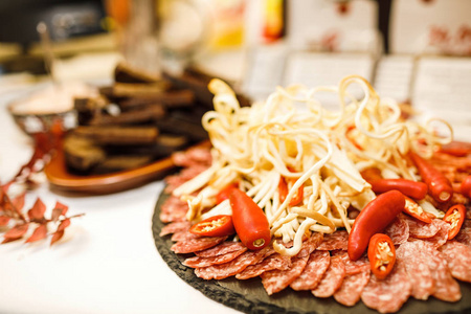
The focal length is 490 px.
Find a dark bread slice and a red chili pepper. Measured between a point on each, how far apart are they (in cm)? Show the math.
Dark bread slice: pixel (119, 134), depth ≈ 52.9 cm
Red chili pepper: pixel (374, 221), depth ≈ 36.0 cm
Difference in the image plane ≈ 23.7 cm
Depth difference = 52.9 - 36.0 = 16.9 cm
Total distance = √(difference in the image plane² + depth difference²) = √(23.7² + 16.9²) = 29.1 cm
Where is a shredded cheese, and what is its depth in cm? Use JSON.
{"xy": [304, 155], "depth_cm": 42.6}
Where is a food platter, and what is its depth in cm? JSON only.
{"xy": [103, 180], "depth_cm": 49.9}
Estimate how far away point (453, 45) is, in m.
0.656
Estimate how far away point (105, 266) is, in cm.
40.1
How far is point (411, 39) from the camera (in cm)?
68.8
